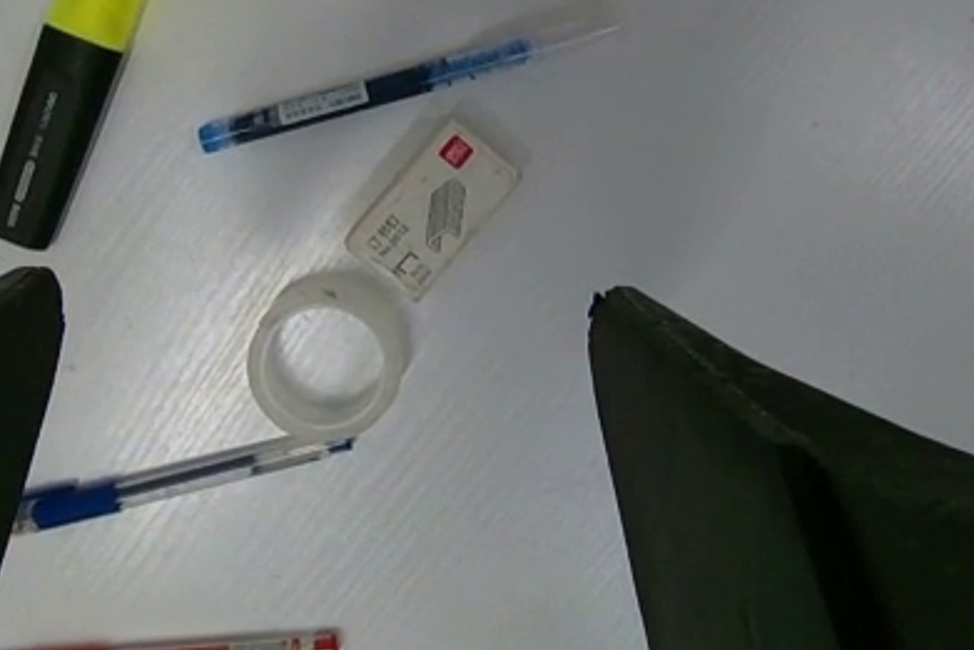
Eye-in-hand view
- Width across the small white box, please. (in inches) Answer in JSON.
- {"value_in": 1.2}
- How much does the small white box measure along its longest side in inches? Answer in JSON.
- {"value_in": 2.1}
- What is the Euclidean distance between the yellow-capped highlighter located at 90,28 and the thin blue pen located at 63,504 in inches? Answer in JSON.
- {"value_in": 6.4}
